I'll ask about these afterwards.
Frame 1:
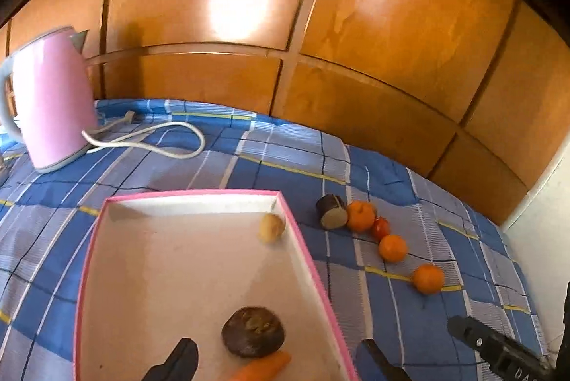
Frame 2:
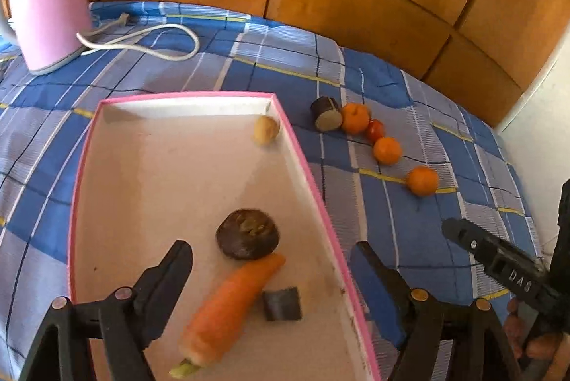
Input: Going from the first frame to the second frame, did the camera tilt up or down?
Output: down
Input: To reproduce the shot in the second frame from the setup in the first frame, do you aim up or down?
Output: down
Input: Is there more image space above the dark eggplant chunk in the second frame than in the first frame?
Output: no
